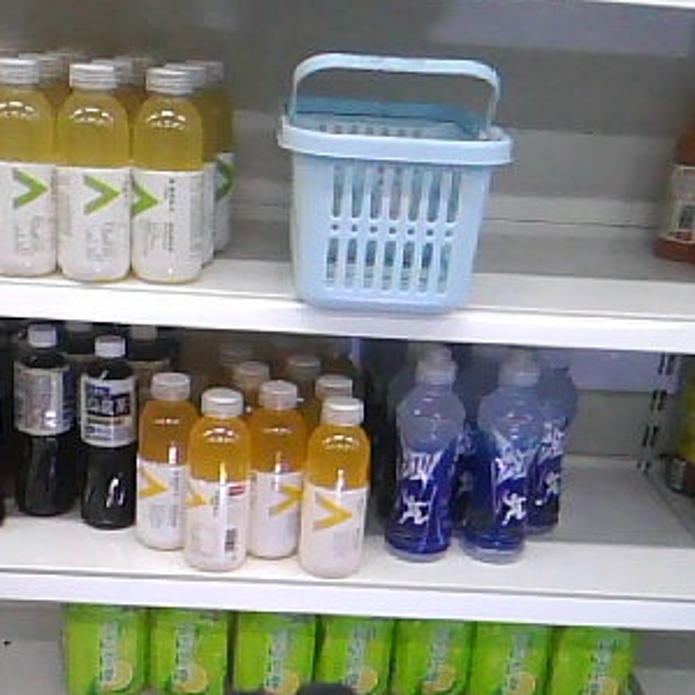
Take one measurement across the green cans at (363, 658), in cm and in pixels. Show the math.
Physical span: about 8.8 cm
Edge pixels: (318, 652), (389, 662)
Apparent span = sqrt((389 - 318)^2 + (662 - 652)^2) = 72 px
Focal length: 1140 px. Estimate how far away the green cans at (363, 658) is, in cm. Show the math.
Depth = focal length * physical span / apparent span = 1140 * 8.8 / 72 = 139.3 cm
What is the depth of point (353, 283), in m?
1.014
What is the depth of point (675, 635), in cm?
159.2
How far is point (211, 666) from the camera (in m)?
1.272
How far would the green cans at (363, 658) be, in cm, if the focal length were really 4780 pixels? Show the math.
Depth = focal length * physical span / apparent span = 4780 * 8.8 / 72 = 584.2 cm
